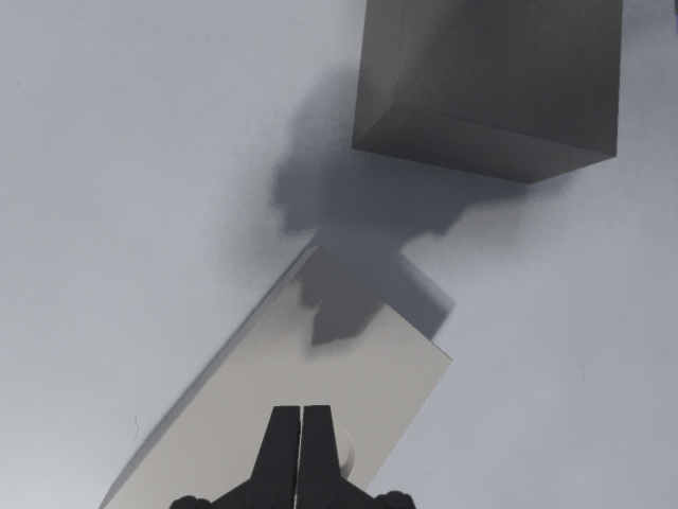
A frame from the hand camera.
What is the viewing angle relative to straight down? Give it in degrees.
16
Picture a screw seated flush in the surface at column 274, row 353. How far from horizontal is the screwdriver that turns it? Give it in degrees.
90
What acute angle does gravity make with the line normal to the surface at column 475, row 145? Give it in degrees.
90
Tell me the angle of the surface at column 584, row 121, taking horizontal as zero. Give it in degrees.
0
